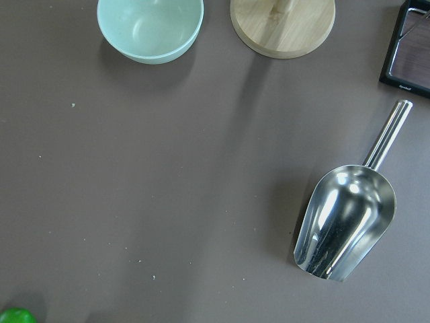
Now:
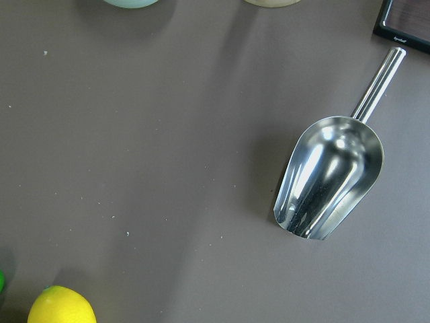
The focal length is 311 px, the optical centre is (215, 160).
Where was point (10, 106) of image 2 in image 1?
[41, 156]
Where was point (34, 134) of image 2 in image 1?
[64, 183]
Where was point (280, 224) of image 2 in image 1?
[299, 265]
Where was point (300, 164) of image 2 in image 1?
[318, 208]
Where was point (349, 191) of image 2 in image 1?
[365, 234]
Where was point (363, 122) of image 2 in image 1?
[376, 169]
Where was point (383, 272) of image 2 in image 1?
[400, 309]
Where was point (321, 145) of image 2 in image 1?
[336, 190]
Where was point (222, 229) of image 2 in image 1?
[244, 271]
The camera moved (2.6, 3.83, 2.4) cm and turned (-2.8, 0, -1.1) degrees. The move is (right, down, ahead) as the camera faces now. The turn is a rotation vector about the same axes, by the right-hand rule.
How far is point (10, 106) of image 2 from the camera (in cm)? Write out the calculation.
Match in image 1: (41, 156)
Lens distortion: small
With the camera's turn undone = (41, 156) rotated by (2.8, 0, 1.1) degrees = (41, 137)
Disparity in x = 41 - 10 = 31 px
Pixels from centre = 41 - 215 = -174 px
Depth = (focal length * move right - pixels from centre * move ahead) / disparity = (311 * 2.6 - (-174) * 2.4) / 31 = (808.6 - (-417.6)) / 31 = 1226.2 / 31 = 39.6 cm
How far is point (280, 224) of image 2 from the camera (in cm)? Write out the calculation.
Match in image 1: (299, 265)
Lens distortion: small
With the camera's turn undone = (299, 265) rotated by (2.8, 0, 1.1) degrees = (296, 250)
Disparity in y = 250 - 224 = 26 px
Pixels from centre = 250 - 160 = 90 px
Depth = (focal length * move down - pixels from centre * move ahead) / disparity = (311 * 3.83 - 90 * 2.4) / 26 = (1191.13 - 216) / 26 = 975.13 / 26 = 37.5 cm
